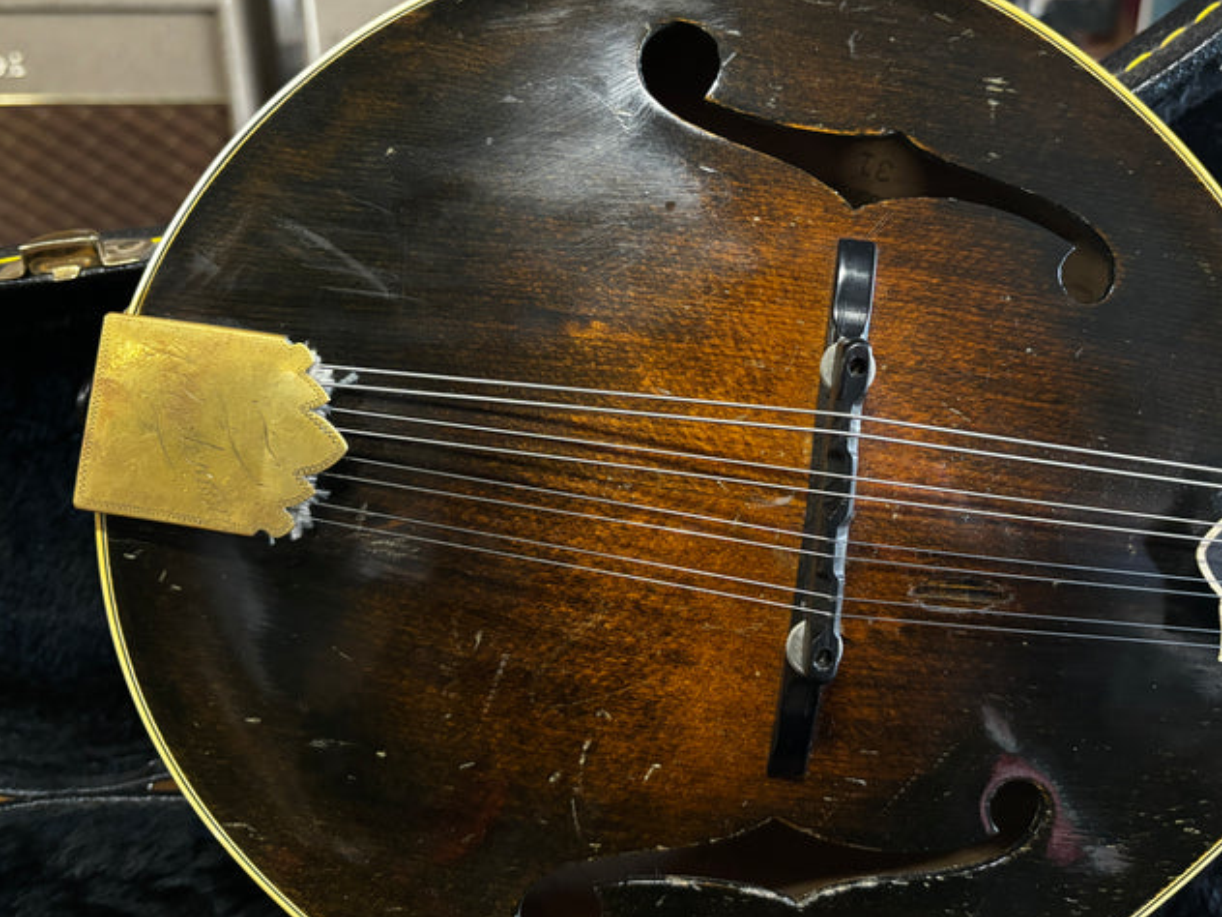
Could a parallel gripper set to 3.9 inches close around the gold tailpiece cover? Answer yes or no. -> yes
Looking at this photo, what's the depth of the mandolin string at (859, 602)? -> 11.7 inches
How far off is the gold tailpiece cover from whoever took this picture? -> 11.0 inches
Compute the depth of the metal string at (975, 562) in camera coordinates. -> 11.8 inches
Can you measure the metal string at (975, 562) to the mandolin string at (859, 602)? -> 1.1 inches
